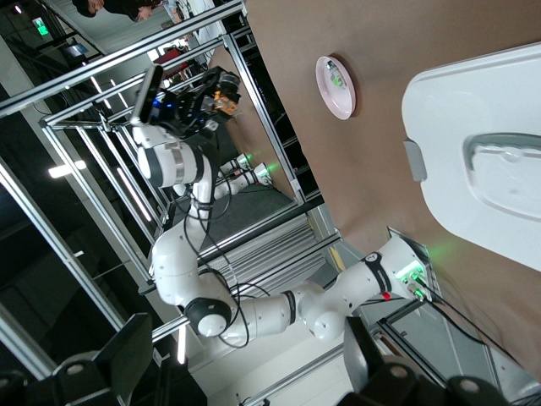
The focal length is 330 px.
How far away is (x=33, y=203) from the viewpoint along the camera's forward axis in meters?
1.33

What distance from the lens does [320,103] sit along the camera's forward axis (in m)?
1.10

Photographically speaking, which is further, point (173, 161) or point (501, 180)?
point (173, 161)

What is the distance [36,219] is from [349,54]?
52.84 inches

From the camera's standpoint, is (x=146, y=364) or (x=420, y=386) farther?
(x=146, y=364)

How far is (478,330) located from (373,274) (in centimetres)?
30.1

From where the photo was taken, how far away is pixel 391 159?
85.4cm

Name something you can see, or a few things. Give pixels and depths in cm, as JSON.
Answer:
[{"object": "pink plate", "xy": [335, 86], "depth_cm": 91.6}]

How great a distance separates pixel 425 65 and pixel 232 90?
350 millimetres

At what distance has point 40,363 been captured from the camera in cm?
96.5

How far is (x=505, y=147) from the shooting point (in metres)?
0.33

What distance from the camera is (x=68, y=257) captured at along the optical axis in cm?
139.5

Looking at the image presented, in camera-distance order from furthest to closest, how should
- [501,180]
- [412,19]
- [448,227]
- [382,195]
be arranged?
[382,195], [412,19], [448,227], [501,180]

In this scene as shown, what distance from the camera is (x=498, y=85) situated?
0.30 meters

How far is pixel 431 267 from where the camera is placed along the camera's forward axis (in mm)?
940

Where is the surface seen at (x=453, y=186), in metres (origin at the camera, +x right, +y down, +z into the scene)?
(0.237, -0.023, 0.426)

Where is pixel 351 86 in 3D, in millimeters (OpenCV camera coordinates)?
(202, -303, 841)

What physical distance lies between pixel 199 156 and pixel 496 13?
502 millimetres
